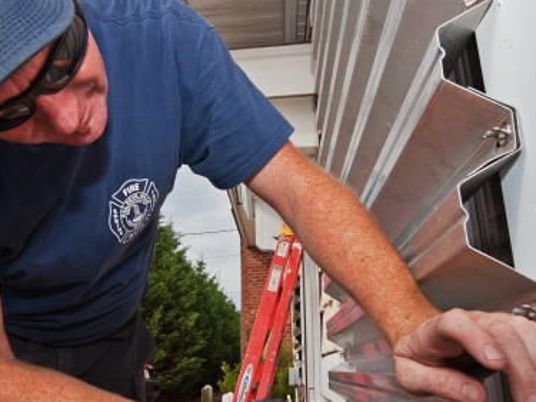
> how far away is the black sunglasses at 43,77 from the camera in this shot
Reply in plain English.
79.1 centimeters, roughly.
> Which one is deeper in the image, the spot at 45,225 or the sunglasses lens at 66,57? Reply in plain English.
The spot at 45,225 lies farther out.
> How far does the camera sit from the spot at 39,349? Reply in plain English.
105.8 centimeters or so.
> From this vantage point, how far off is the spot at 346,213? Reply in plain English.
About 83.5 centimeters.
> Please compute the straight-line distance between the black sunglasses at 43,77 and the sunglasses lens at 66,57. Reply in plain English.
3.4 centimeters or so.
